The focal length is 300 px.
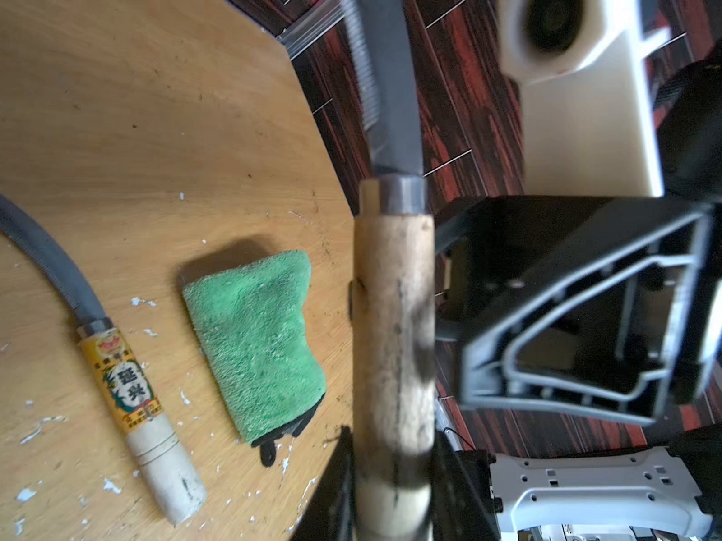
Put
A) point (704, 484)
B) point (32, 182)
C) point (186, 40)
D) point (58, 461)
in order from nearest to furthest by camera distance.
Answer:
point (58, 461)
point (32, 182)
point (704, 484)
point (186, 40)

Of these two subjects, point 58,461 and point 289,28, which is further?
point 289,28

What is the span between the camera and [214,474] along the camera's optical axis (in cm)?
25.0

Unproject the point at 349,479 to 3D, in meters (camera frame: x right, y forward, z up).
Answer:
(-0.002, 0.075, -0.049)

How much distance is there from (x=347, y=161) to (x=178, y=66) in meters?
0.33

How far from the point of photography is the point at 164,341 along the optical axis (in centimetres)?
25.4

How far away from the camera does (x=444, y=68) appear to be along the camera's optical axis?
0.55 metres

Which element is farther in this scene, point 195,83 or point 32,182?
point 195,83

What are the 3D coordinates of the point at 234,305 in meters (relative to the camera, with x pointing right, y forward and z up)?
(-0.105, 0.268, -0.028)

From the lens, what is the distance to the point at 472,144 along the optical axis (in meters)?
0.56

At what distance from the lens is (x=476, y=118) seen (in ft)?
1.80

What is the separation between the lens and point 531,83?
0.11 m

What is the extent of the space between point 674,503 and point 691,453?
53mm

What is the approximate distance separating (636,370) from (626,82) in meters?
0.09

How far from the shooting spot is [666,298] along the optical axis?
8.1cm

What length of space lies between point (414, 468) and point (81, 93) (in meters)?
0.35

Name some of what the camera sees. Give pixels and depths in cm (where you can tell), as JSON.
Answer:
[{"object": "green rag", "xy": [257, 346], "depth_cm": 27.2}, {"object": "plain pale sickle handle", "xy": [394, 328]}]

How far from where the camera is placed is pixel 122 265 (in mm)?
248
